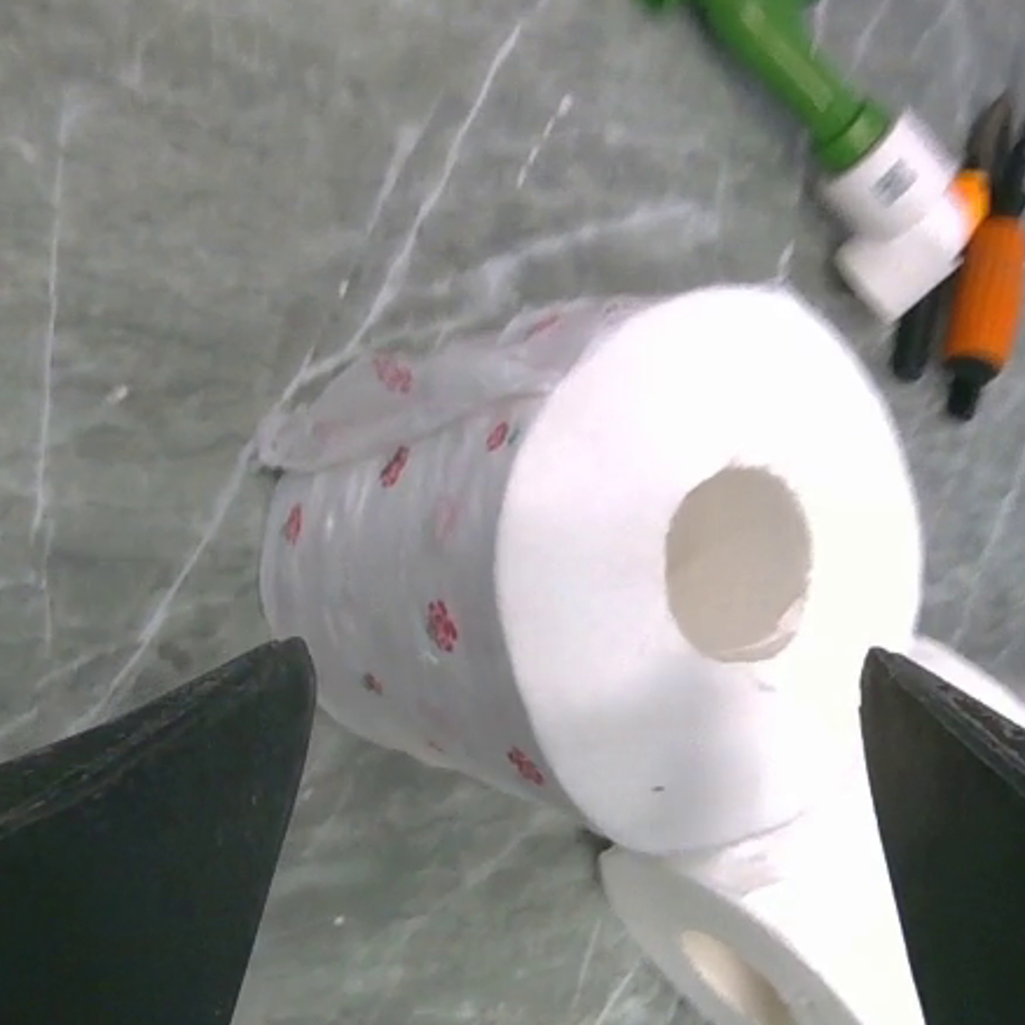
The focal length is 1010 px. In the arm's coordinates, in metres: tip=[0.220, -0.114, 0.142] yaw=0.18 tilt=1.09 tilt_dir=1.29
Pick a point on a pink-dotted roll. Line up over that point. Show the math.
Pink-dotted roll: pixel (595, 567)
Where the gripper would land: (501, 657)
Offset right in the image ≈ 0.014 m
Offset up in the image ≈ 0.015 m
Image right, in the arm's axes = (cos(yaw), sin(yaw)) = (cos(0.18), sin(0.18)) = (0.984, 0.179)
Image up, in the arm's axes = (-sin(yaw), cos(yaw)) = (-0.179, 0.984)
Move = offset right × image right + offset up × image up = 0.014 × (0.984, 0.179) + 0.015 × (-0.179, 0.984) = (0.011, 0.017) m
Goal = tip + move = (0.220, -0.114) + (0.011, 0.017) = (0.231, -0.097) m
Length of the move = √(0.011² + 0.017²) = 0.02025 m
Lined up already (within 0.02 m)? 0.02025 ≥ 0.02, so no
